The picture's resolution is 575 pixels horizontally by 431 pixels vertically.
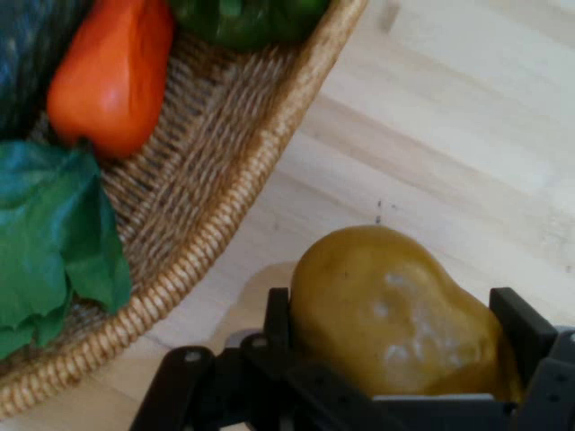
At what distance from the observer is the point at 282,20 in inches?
8.99

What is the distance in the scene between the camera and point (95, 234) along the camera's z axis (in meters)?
0.21

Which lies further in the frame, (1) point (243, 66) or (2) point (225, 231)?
(1) point (243, 66)

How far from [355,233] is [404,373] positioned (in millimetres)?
48

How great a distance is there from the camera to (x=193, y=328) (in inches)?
9.22

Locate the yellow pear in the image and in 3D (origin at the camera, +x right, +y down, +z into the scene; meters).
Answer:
(395, 314), at (0.030, 0.028, 0.154)

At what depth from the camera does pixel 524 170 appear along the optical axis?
10.85 inches

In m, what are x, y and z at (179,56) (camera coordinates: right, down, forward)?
(-0.052, -0.075, 0.259)

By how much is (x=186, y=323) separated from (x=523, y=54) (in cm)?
22.4

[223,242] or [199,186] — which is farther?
[199,186]

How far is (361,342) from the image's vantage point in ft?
0.50

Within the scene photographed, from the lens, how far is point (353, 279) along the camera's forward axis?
0.16 m

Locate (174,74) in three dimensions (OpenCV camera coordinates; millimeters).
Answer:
(-53, -66, 257)

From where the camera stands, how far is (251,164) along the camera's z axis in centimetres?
17.7

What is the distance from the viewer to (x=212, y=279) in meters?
0.24

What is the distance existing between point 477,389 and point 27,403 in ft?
0.41

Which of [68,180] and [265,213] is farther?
[265,213]

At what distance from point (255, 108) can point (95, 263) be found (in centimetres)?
9.9

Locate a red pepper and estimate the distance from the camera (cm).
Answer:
(109, 75), 21.0 cm
